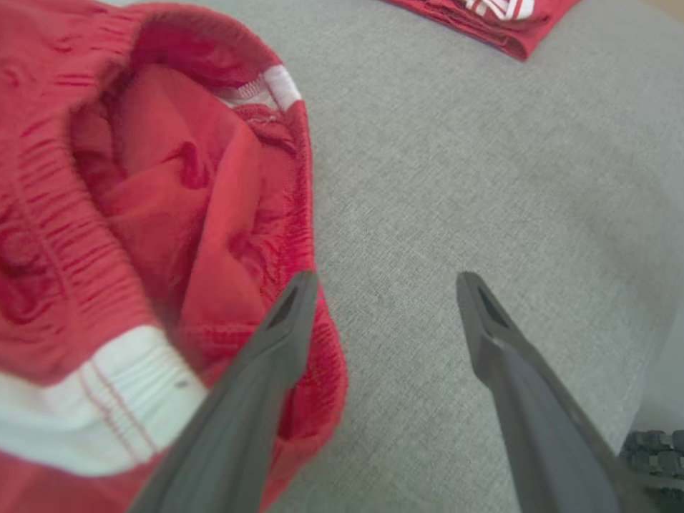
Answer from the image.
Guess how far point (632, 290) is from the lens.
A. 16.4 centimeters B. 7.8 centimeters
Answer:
A. 16.4 centimeters
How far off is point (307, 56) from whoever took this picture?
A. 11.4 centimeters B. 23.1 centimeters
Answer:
B. 23.1 centimeters
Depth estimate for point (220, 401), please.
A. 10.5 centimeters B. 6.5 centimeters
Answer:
B. 6.5 centimeters
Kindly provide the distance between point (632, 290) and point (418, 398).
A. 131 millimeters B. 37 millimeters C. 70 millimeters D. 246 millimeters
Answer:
A. 131 millimeters
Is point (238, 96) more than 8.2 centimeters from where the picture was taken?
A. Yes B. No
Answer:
A. Yes
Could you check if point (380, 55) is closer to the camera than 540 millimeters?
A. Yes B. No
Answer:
A. Yes
